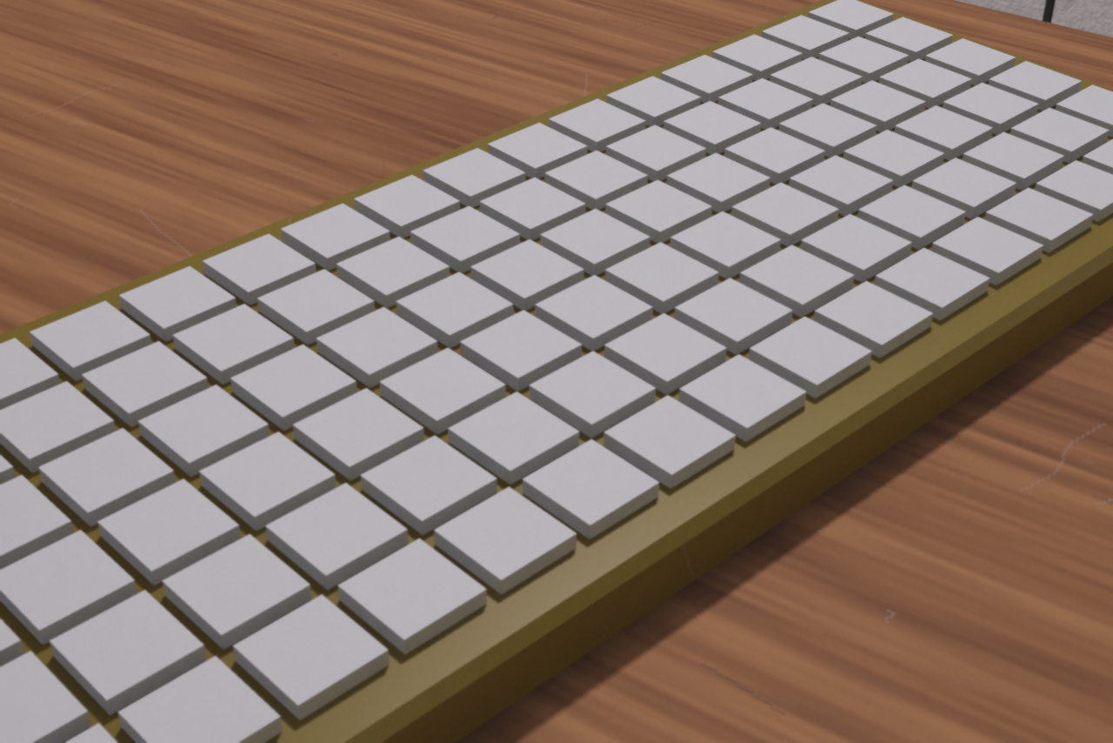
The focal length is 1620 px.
What's the depth to the point at (336, 676)?
Its depth is about 23.1 centimetres.

Looking at this photo, what's the depth of the point at (288, 601)?
About 24.5 centimetres.

Distance from camera to the point at (413, 359): does it exceed 16 centimetres? Write 1 for yes and 0 for no.
1

Quick one: depth of the point at (777, 313)?
It's about 31.0 centimetres away.

From this vantage point, how far off is the point at (414, 113)?
It's roughly 41.8 centimetres from the lens.

How far is the point at (413, 359) from the point at (288, 601)?
My estimate is 6.7 centimetres.

Is the point at (338, 300) nearer to the camera than the point at (128, 672), or the other way round?
It's the point at (128, 672).

